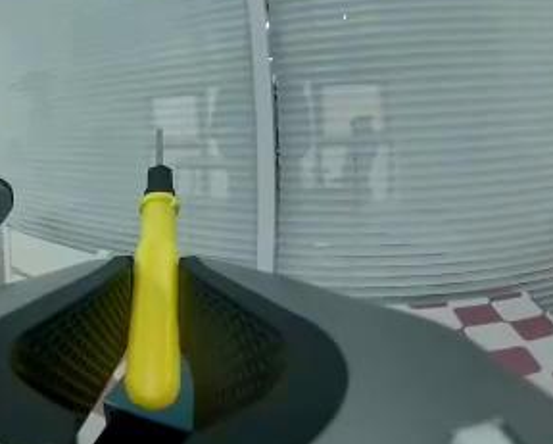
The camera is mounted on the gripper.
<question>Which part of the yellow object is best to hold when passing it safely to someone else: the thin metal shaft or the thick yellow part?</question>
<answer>The thin metal shaft</answer>
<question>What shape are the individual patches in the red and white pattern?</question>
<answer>Roughly square</answer>
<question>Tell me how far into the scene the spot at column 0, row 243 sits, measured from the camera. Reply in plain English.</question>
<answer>Maybe 687 millimetres.</answer>
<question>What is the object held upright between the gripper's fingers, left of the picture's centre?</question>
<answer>A screwdriver</answer>
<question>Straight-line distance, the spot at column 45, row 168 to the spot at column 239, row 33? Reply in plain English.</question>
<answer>approx 607 millimetres</answer>
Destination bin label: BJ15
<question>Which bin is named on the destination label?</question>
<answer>The destination label names bin BJ15.</answer>
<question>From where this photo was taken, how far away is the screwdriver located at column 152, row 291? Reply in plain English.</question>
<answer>The depth is 103 millimetres.</answer>
